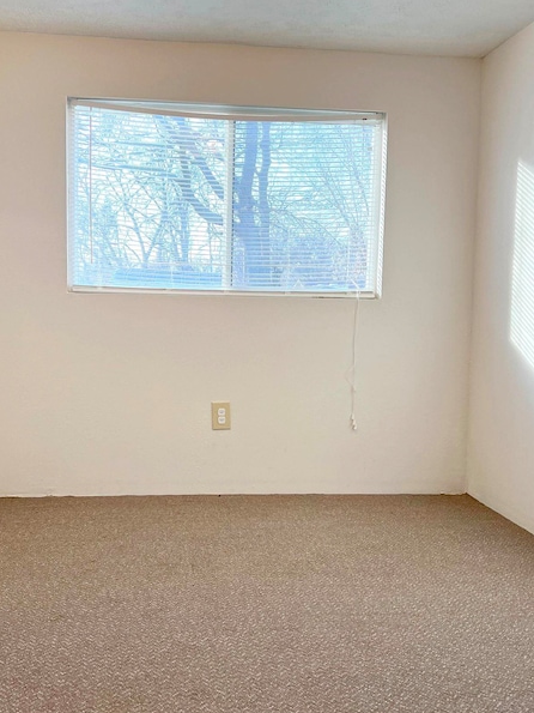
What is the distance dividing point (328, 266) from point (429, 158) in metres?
0.77

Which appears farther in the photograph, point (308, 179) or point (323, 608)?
point (308, 179)

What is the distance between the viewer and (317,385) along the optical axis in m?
3.50

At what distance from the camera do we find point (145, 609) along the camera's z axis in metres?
2.11

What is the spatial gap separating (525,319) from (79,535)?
222 centimetres

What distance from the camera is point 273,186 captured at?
11.2ft

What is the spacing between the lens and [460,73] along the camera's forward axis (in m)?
3.50

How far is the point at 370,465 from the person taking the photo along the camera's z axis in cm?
357

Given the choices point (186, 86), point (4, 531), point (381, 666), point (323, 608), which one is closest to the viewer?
point (381, 666)

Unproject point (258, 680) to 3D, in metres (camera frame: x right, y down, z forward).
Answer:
(-0.02, 0.85, 1.73)

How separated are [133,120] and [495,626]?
8.97 ft

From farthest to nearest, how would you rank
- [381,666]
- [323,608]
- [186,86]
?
[186,86], [323,608], [381,666]

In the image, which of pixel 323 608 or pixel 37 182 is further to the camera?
pixel 37 182

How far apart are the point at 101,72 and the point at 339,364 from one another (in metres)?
1.91

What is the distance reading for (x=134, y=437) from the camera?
3.37 meters

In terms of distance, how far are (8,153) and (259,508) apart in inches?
84.0

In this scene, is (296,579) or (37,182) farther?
(37,182)

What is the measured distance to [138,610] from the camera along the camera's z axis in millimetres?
2098

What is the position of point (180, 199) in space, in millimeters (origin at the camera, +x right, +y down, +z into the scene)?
(-448, -806, 3361)

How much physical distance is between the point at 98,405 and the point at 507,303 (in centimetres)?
209

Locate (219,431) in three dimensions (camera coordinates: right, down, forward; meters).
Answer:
(-0.25, 0.39, 3.44)

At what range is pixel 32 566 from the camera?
2424 mm

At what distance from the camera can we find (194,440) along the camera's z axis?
3418 millimetres
